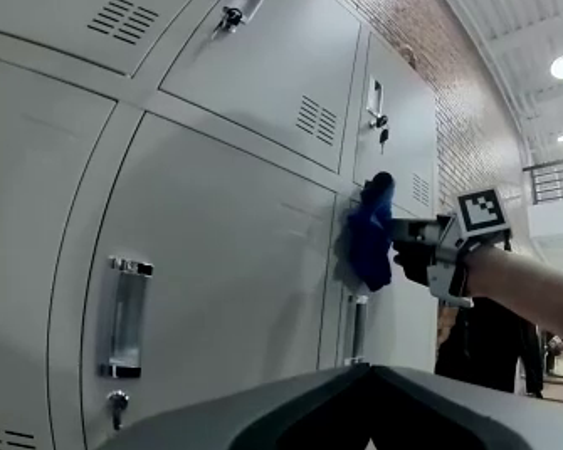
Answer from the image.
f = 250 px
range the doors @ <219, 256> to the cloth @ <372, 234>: 0.21 meters
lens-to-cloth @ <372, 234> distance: 0.35 meters
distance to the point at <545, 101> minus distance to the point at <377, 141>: 2.39 meters
